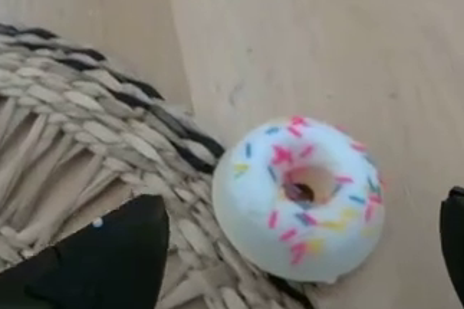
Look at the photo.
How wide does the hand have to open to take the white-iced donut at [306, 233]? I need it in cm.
4.7 cm.
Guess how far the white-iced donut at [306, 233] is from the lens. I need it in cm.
11.9 cm.
